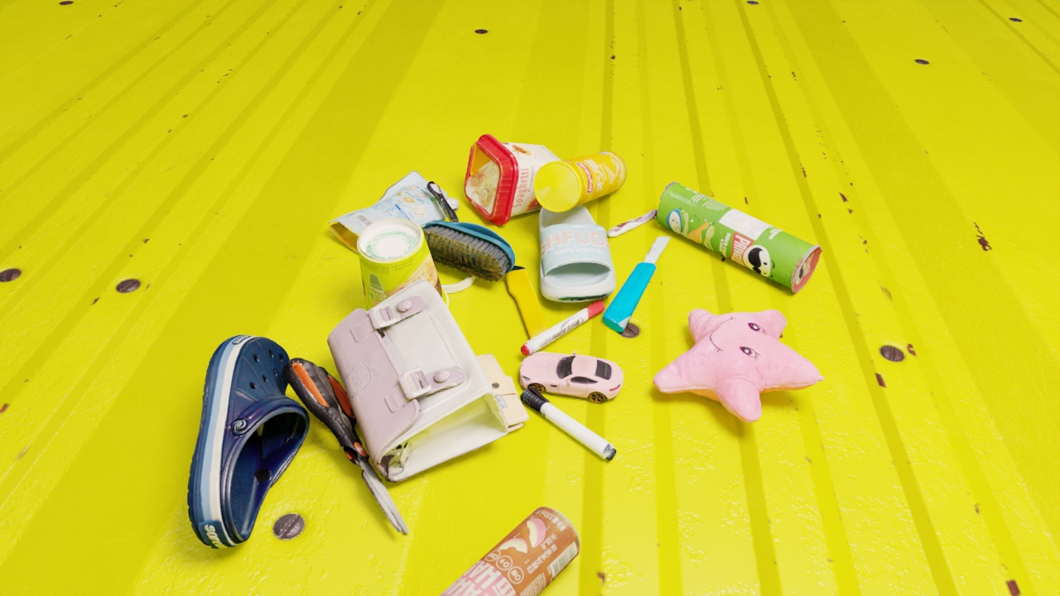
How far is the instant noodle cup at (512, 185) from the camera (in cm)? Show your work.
Opposite edges: (475, 142), (560, 159)
Actual size across the view: about 13.4 cm
Apparent size = sqrt((560 - 475)^2 + (159 - 142)^2) = 87 px
Focal length: about 760 px
Distance = focal length * actual size / apparent size = 760 * 13.4 / 87 = 117.1 cm
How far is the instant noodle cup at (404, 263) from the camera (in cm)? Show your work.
Opposite edges: (383, 219), (395, 293)
Actual size across the view: about 9.4 cm
Apparent size = sqrt((395 - 383)^2 + (293 - 219)^2) = 75 px
Distance = focal length * actual size / apparent size = 760 * 9.4 / 75 = 95.3 cm
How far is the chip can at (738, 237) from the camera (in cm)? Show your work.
Opposite edges: (659, 203), (813, 272)
Actual size across the view: about 24.3 cm
Apparent size = sqrt((813 - 659)^2 + (272 - 203)^2) = 169 px
Distance = focal length * actual size / apparent size = 760 * 24.3 / 169 = 109.3 cm
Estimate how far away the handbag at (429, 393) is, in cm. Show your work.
Opposite edges: (379, 302), (447, 461)
Actual size across the view: about 18.8 cm
Apparent size = sqrt((447 - 379)^2 + (461 - 302)^2) = 173 px
Distance = focal length * actual size / apparent size = 760 * 18.8 / 173 = 82.6 cm
